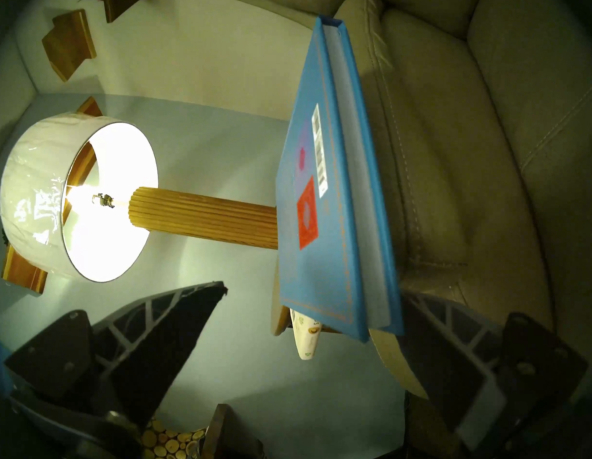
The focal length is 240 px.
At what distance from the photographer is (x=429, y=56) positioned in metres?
0.226

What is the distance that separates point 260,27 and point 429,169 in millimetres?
1100

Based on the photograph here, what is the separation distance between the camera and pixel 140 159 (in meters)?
0.749

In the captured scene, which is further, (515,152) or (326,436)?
(326,436)

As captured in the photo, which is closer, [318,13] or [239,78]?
[318,13]

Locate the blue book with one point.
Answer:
[318, 188]

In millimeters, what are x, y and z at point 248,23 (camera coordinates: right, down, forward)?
(-193, -842, 837)

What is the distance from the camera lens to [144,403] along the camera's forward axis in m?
0.062

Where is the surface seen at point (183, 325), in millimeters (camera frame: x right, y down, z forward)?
(-42, 36, 84)

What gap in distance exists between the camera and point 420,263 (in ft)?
0.372

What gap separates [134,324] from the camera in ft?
0.225

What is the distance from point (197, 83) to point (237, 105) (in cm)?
24.0

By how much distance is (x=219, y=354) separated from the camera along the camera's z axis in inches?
32.82

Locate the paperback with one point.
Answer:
(304, 335)

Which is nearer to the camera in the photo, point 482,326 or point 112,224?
point 482,326

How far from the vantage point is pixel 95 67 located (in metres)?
1.012

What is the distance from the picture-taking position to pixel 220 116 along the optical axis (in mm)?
1262

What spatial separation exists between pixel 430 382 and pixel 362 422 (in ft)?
3.431

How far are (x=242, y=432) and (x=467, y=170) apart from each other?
1.007 metres
